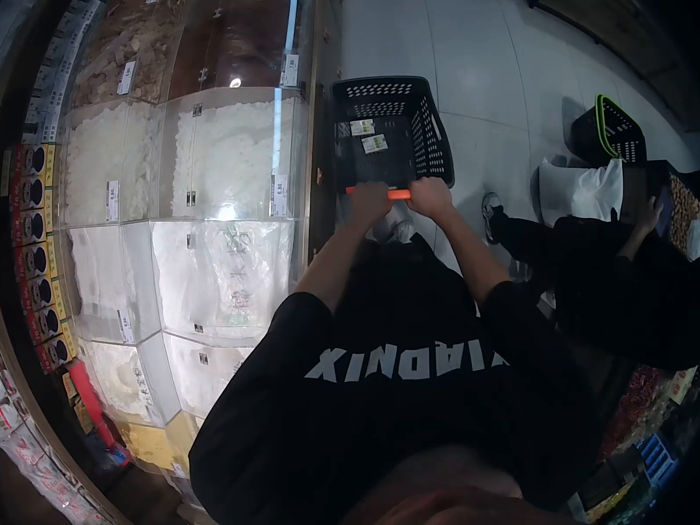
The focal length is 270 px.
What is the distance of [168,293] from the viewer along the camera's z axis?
62.7cm

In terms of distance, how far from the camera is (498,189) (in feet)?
4.485

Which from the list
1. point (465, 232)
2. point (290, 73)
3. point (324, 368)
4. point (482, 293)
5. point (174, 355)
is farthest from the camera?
point (174, 355)

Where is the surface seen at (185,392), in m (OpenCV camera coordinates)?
(-0.559, 0.461, 0.727)

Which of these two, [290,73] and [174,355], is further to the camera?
[174,355]

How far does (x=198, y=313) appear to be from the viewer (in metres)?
0.606

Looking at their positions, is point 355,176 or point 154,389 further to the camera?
point 355,176

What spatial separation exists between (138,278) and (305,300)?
52.8cm

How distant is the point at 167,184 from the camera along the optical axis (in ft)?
2.043

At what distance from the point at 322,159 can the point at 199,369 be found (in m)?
0.823

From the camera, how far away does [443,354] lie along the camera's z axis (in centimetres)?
29.3

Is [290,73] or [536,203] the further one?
[536,203]

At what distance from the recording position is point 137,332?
0.559m

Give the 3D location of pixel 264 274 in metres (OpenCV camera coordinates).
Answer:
(-0.205, 0.029, 0.628)

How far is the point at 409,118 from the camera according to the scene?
1.204 metres

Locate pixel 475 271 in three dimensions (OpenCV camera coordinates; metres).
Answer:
(0.222, 0.016, 0.439)

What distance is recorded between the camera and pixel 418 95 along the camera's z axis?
92.9 centimetres

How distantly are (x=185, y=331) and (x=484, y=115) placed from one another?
1.805 metres

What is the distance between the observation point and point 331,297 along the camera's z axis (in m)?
0.414

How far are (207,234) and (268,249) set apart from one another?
0.153 m

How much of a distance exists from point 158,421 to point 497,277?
1.008 meters

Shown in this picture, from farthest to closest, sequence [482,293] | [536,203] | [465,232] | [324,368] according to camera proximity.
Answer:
[536,203] → [465,232] → [482,293] → [324,368]

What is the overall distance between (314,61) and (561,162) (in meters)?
1.627
